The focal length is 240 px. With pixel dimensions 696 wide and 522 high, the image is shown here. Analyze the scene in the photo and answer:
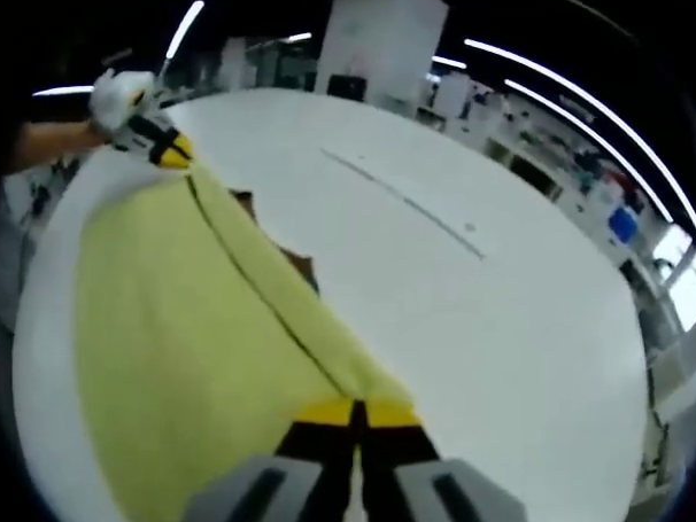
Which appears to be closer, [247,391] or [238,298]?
[247,391]

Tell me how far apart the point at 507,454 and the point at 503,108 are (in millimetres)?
2562

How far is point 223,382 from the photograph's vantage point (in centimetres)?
10.2

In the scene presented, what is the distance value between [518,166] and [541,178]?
1.026 feet

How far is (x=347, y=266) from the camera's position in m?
0.177

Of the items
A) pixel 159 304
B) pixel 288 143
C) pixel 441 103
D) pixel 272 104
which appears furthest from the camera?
pixel 441 103

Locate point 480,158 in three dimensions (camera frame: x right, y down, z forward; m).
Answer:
(0.325, -0.264, 0.498)

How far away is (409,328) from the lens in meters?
0.145

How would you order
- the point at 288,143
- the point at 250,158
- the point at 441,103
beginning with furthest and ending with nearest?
the point at 441,103 > the point at 288,143 > the point at 250,158

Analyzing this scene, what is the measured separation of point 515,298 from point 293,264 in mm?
187

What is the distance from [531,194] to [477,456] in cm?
52.7

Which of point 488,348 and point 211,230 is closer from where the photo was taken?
point 488,348

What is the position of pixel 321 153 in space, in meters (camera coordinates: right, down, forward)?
(-0.041, -0.166, 0.341)

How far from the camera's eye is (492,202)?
1.010 feet

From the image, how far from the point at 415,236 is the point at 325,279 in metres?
0.098

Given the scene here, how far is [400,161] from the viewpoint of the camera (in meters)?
0.354

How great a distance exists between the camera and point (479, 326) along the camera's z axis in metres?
0.151

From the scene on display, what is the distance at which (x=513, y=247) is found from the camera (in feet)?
0.760

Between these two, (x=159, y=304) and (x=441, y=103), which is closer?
(x=159, y=304)

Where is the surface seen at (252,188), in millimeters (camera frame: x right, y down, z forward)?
(-106, -82, 246)

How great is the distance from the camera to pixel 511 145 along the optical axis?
1.555 metres

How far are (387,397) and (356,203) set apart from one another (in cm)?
19.0

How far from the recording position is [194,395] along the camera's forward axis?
94 mm
